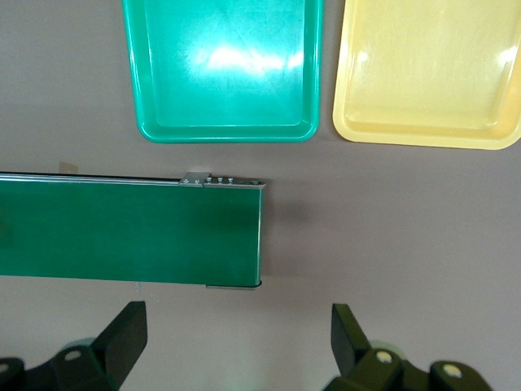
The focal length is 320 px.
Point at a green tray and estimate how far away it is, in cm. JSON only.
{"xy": [225, 69], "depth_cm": 43.4}
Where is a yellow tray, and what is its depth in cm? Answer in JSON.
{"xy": [429, 76], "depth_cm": 43.0}
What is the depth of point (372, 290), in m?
0.535
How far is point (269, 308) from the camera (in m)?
0.551
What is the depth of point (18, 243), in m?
0.448
